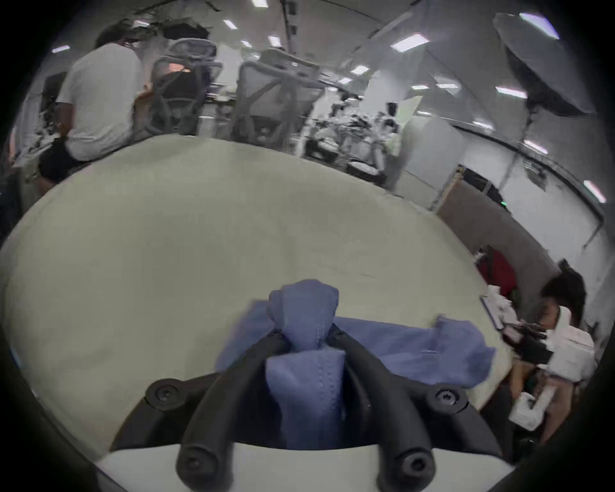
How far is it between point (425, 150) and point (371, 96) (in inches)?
129.51

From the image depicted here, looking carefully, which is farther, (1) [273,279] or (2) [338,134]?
(2) [338,134]

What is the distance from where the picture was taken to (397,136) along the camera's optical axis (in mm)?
2861

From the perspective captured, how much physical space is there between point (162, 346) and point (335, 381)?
0.20 meters

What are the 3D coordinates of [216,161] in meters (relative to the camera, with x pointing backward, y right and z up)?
(-0.585, -0.346, 0.321)

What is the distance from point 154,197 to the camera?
0.32 m

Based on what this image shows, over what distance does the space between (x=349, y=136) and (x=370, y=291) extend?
12.431 ft

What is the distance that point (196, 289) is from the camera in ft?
0.69

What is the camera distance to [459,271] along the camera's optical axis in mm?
555

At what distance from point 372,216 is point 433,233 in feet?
1.40

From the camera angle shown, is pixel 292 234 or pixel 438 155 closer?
pixel 292 234

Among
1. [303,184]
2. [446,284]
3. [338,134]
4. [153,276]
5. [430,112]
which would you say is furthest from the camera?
[338,134]

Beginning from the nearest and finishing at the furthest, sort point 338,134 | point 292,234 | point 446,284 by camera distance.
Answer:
point 292,234, point 446,284, point 338,134

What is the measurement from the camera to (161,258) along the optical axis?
0.727ft

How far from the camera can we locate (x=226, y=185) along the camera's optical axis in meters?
0.46

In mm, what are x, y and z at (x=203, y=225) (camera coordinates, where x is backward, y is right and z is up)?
(-311, -200, 41)

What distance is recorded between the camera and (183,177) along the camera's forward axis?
1.401 ft

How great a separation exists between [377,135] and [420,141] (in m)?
0.81

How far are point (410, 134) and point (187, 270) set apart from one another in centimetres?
377.8

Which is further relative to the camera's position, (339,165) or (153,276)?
(339,165)

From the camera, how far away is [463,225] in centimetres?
89.1

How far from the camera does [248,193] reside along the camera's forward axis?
18.00 inches

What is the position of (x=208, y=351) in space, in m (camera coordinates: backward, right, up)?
(-0.160, -0.110, -0.116)
